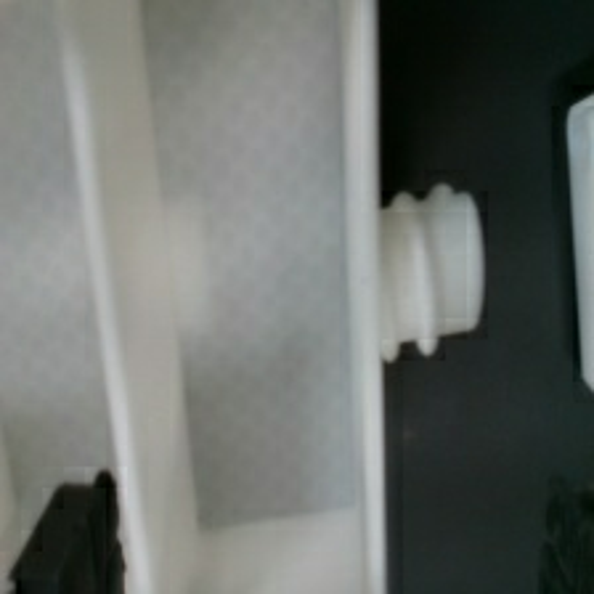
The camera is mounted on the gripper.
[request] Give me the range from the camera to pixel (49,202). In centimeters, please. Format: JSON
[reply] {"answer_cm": 13.5}
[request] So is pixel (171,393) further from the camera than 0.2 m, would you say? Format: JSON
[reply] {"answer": false}
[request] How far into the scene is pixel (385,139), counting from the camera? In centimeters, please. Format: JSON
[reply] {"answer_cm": 13.2}
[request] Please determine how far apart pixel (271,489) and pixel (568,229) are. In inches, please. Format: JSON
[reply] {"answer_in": 4.4}
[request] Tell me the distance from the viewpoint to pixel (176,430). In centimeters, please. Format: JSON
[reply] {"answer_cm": 13.8}
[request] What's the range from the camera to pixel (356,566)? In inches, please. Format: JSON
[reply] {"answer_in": 6.2}
